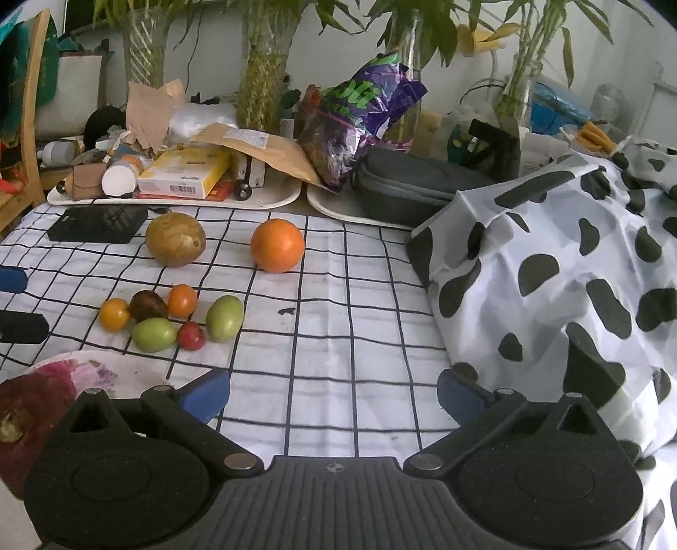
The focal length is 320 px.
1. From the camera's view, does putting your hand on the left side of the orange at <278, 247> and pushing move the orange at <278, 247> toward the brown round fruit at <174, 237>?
No.
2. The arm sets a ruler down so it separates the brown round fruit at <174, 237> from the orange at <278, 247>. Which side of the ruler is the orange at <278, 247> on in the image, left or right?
Right.
